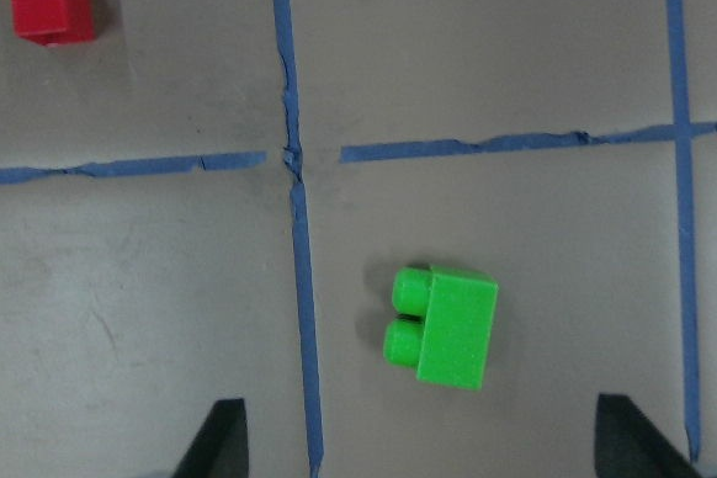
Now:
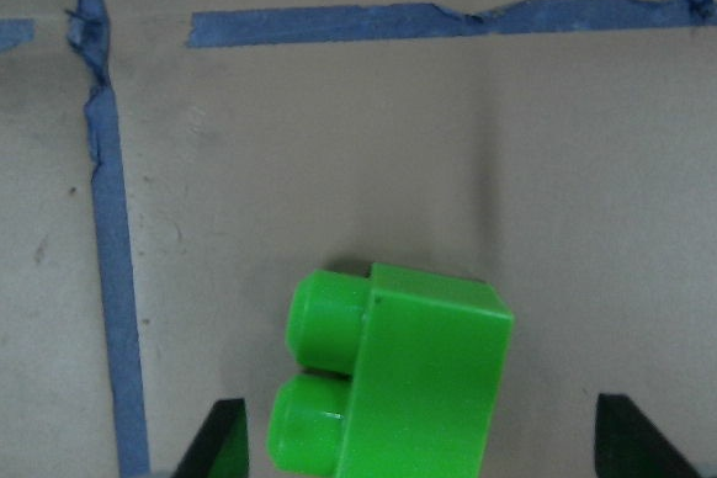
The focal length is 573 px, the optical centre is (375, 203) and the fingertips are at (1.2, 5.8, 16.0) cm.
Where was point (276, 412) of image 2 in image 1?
[387, 335]
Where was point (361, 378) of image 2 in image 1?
[429, 316]
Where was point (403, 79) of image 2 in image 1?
[442, 175]
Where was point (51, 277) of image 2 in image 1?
[271, 276]
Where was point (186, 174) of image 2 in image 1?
[338, 223]
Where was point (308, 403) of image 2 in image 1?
[403, 331]
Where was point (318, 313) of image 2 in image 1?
[408, 287]
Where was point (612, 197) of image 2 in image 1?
[546, 230]
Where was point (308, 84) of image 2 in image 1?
[396, 178]
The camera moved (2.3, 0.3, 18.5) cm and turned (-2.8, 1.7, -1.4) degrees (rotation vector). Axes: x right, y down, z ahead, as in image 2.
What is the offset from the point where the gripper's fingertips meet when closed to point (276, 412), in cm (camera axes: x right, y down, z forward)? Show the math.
Match in image 1: (387, 335)
Lens distortion: small
Corrected for the turn = (387, 335) rotated by (2.8, -1.7, 1.4) degrees = (367, 306)
Parallax in y = 306 - 412 = -106 px
Pixels from centre = 306 - 203 = 103 px
Depth = (focal length * move down - pixels from centre * move ahead) / parallax = (573 * 0.3 - 103 * 18.5) / (-106) = (171.9 - 1905.5) / (-106) = -1733.6 / (-106) = 16.4 cm
Right of the camera = (x - centre x) * depth / focal length = (276 - 375) * 16.4 / 573 = -2.8 cm
Down from the camera = (y - centre y) * depth / focal length = (412 - 203) * 16.4 / 573 = 6.0 cm
Offset = (right, down, depth) - fingertips = (-2.8, 6.0, 16.4) - (1.2, 5.8, 16.0) = (-4.0, 0.2, 0.4) cm
Between the fingers? maybe
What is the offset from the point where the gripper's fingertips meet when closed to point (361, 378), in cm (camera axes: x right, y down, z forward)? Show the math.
Match in image 1: (429, 316)
Lens distortion: small
Corrected for the turn = (429, 316) rotated by (2.8, -1.7, 1.4) degrees = (409, 288)
Parallax in y = 288 - 378 = -90 px
Pixels from centre = 288 - 203 = 85 px
Depth = (focal length * move down - pixels from centre * move ahead) / parallax = (573 * 0.3 - 85 * 18.5) / (-90) = (171.9 - 1572.5) / (-90) = -1400.6 / (-90) = 15.6 cm
Right of the camera = (x - centre x) * depth / focal length = (361 - 375) * 15.6 / 573 = -0.4 cm
Down from the camera = (y - centre y) * depth / focal length = (378 - 203) * 15.6 / 573 = 4.8 cm
Offset = (right, down, depth) - fingertips = (-0.4, 4.8, 15.6) - (1.2, 5.8, 16.0) = (-1.6, -1.0, -0.4) cm
Between the fingers? maybe
